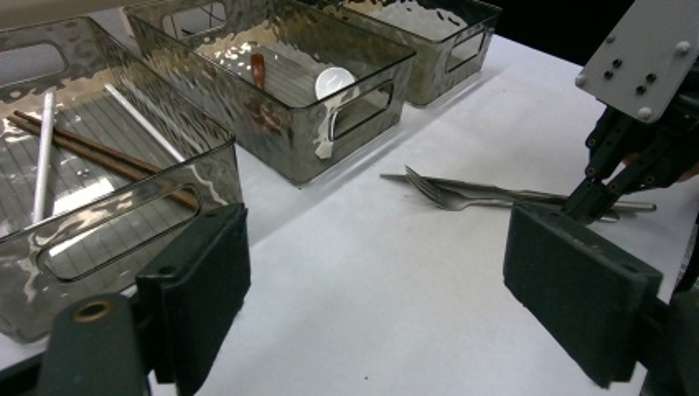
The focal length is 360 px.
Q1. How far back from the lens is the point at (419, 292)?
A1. 24.2 cm

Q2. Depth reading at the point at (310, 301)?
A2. 23.1 cm

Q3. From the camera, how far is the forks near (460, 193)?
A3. 30.7 cm

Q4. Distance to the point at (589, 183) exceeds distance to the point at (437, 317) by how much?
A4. 4.4 cm

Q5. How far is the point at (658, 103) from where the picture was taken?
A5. 19.0 cm

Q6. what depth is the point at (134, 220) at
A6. 26.3 cm

